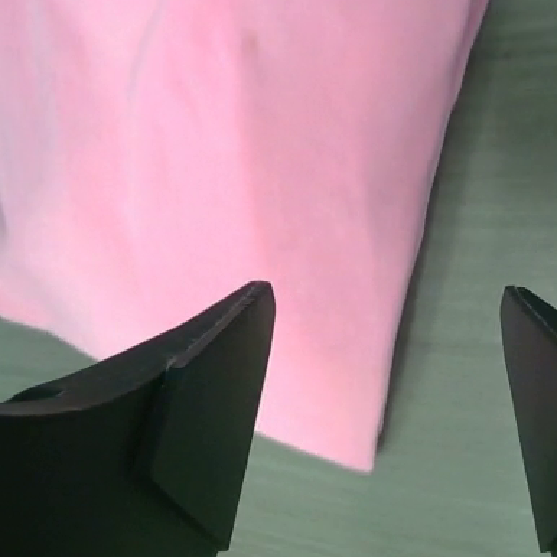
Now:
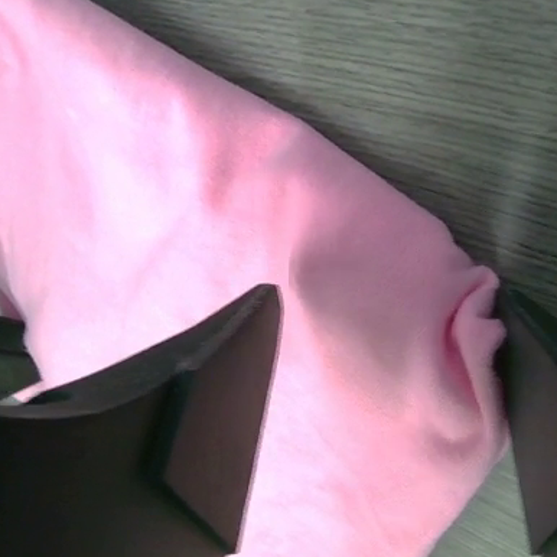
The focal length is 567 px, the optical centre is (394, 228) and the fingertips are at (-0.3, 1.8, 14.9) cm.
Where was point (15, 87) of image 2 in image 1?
out of view
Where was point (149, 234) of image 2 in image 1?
[134, 23]
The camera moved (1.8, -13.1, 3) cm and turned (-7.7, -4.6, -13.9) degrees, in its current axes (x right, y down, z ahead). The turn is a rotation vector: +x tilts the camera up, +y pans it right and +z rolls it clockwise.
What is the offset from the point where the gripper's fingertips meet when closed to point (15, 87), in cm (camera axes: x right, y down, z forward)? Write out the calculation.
Match in image 1: out of view, so can't triangulate
Estimated depth ≈ 19.5 cm
Right of the camera ≈ -13.2 cm
Down from the camera ≈ -4.9 cm
From the fingertips = (right, down, depth) − fingertips = (-13.2, -4.9, 19.5) − (-0.3, 1.8, 14.9) = (-12.9, -6.7, 4.6) cm
Between the fingers? no
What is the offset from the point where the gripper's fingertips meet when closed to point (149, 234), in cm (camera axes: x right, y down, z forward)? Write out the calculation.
Match in image 1: (134, 23)
Lens distortion: small
Corrected for the turn = (134, 23) rotated by (7.7, 4.6, 13.9) degrees = (239, -114)
Shift in y = -114 − 234 = -348 px
Pixels from centre = -114 − 228 = -342 px
Depth = (focal length × move down − pixels from centre × move ahead) / shift = (567 × (-13.1) − (-342) × 3) / (-348) = (-7427.7 − (-1026)) / (-348) = -6401.7 / (-348) = 18.4 cm
Right of the camera = (x − centre x) × depth / focal length = (149 − 394) × 18.4 / 567 = -8.0 cm
Down from the camera = (y − centre y) × depth / focal length = (234 − 228) × 18.4 / 567 = 0.2 cm
From the fingertips = (right, down, depth) − fingertips = (-8.0, 0.2, 18.4) − (-0.3, 1.8, 14.9) = (-7.7, -1.6, 3.5) cm
Between the fingers? no
